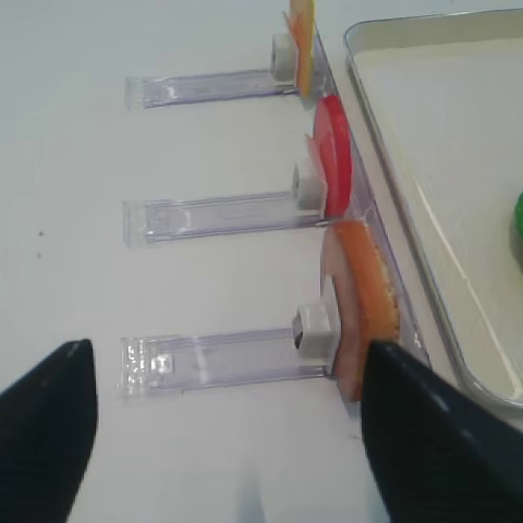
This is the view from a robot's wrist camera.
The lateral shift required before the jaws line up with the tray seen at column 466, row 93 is 8.4 inches to the right.
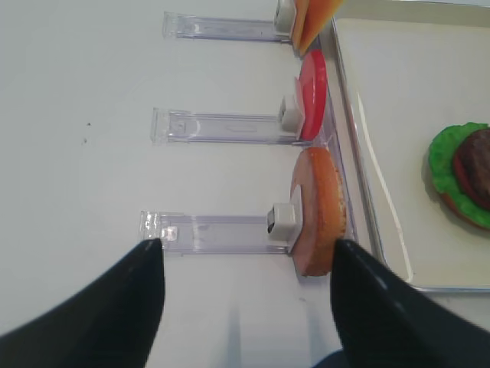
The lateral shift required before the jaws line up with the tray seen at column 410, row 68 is 7.8 inches to the right.
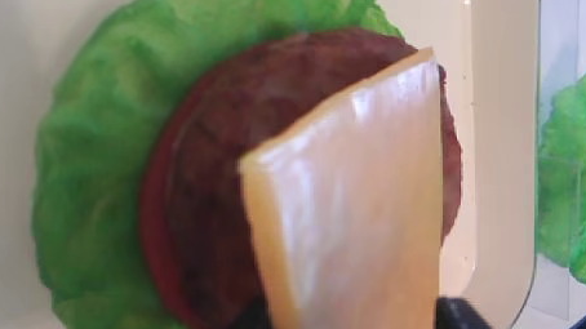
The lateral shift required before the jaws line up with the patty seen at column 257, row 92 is 0.9 inches to the left.
